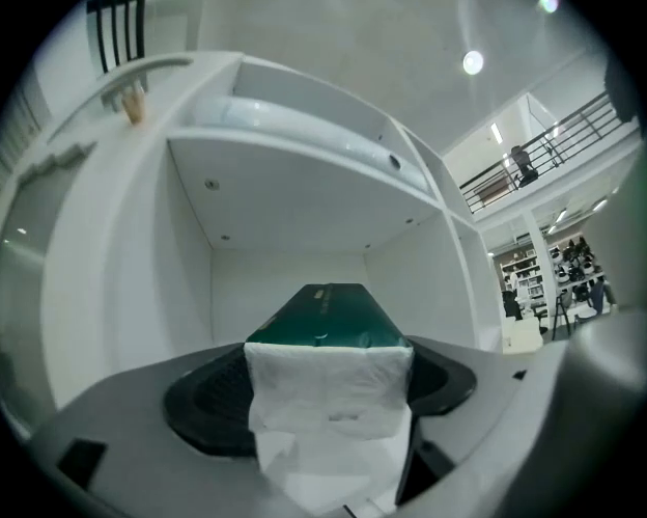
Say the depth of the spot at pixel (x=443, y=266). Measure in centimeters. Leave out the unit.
24.2
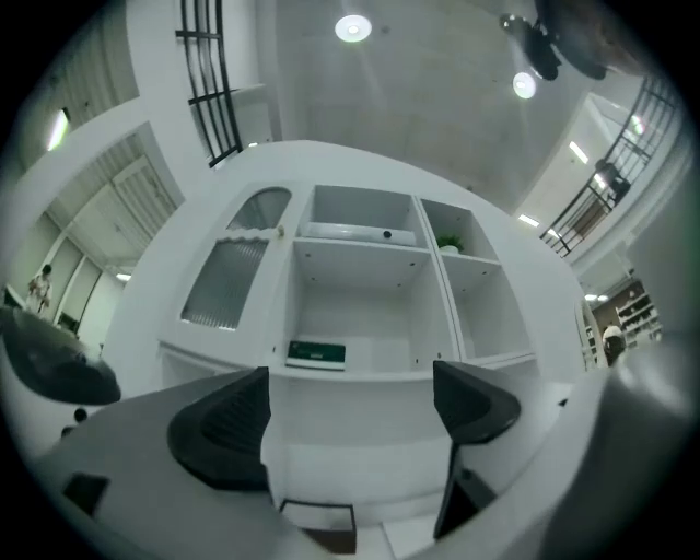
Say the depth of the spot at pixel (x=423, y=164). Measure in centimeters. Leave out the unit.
269.9
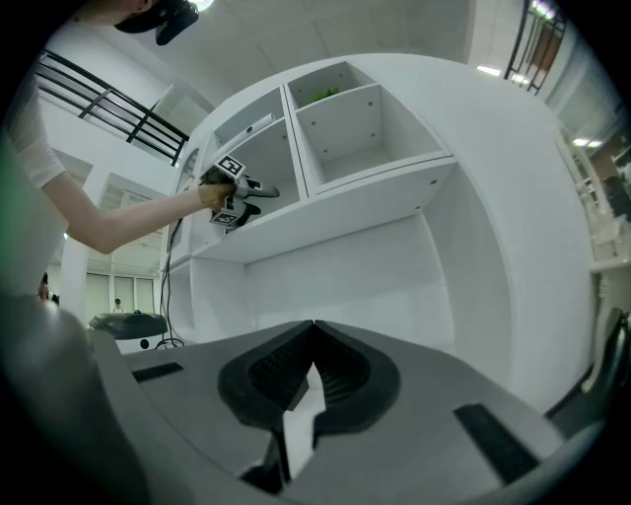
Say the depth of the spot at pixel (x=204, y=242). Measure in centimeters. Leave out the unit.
42.7
